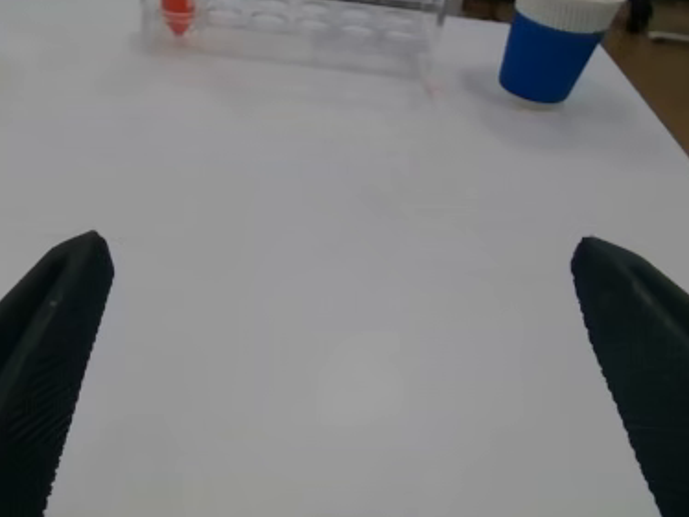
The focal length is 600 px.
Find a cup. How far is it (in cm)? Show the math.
Location: (570, 0)
Edge pixels: (513, 26), (596, 44)
Apparent span = √((596 - 513)² + (44 - 26)²) = 85 px
Actual span ≈ 6.2 cm
Depth = focal length × actual span / apparent span = 600 × 6.2 / 85 = 43.8 cm
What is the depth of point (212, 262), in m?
0.33
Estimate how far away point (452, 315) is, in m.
0.32
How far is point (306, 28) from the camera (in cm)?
51.6
